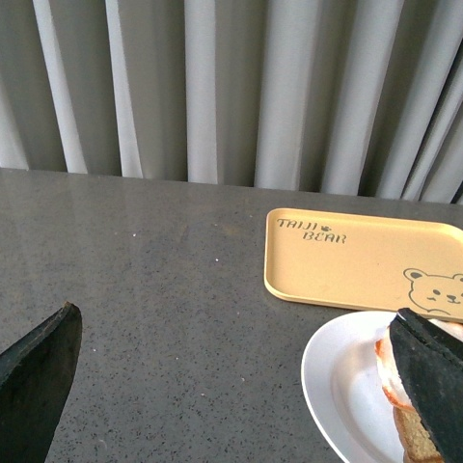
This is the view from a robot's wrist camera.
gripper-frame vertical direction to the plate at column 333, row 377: down
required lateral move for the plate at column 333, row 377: right
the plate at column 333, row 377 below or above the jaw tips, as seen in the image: below
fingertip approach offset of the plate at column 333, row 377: 16.7 cm
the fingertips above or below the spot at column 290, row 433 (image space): above
